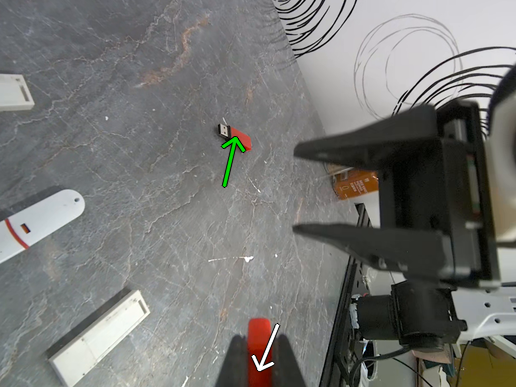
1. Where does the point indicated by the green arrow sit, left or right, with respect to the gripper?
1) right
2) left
2
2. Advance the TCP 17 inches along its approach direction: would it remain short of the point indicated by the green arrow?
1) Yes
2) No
2
